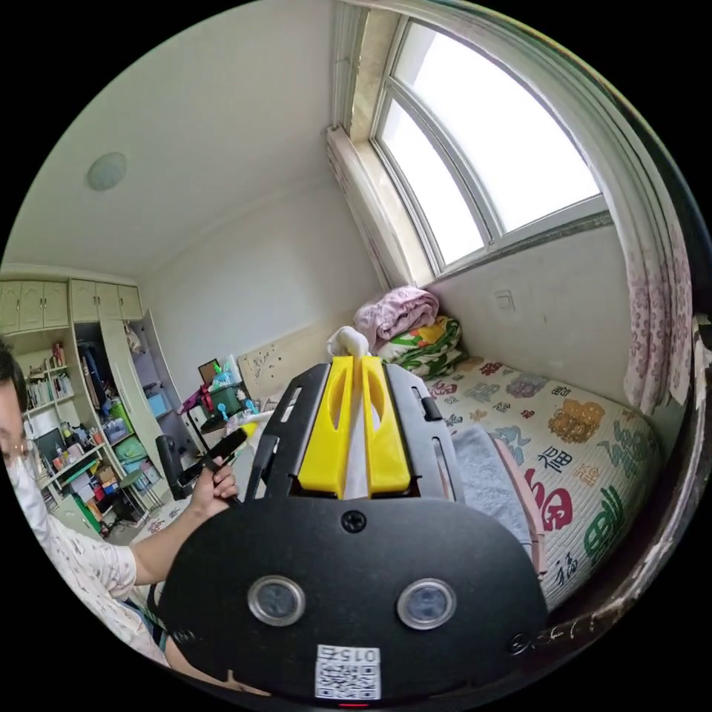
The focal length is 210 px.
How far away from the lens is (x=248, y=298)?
302.5 cm

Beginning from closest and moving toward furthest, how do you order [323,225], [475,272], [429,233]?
[475,272], [429,233], [323,225]

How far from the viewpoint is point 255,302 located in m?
3.049

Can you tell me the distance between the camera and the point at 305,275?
9.877 ft

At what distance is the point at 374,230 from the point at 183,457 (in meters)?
4.965

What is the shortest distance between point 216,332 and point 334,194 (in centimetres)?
300.0

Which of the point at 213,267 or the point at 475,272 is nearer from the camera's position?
the point at 475,272

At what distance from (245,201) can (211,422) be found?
12.045 ft

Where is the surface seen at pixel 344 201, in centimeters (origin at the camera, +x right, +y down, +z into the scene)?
(-18.1, -264.8, 278.9)

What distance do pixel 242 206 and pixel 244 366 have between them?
2753 mm

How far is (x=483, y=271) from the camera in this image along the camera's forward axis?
45.46 inches

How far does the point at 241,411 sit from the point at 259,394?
1.979ft

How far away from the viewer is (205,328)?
3.062 m

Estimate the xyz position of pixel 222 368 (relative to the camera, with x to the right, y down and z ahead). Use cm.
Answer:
(-231.6, 4.1, 322.8)

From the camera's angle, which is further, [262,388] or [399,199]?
[262,388]

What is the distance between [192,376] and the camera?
317.2 cm

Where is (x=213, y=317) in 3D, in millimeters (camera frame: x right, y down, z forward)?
(-2412, -823, 3039)

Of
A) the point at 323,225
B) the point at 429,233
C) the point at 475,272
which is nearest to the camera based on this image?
the point at 475,272

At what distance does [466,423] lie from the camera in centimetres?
101.0

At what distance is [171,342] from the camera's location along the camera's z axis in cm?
302.9

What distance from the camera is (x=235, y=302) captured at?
302.0 centimetres

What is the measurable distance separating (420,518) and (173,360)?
4.603 m
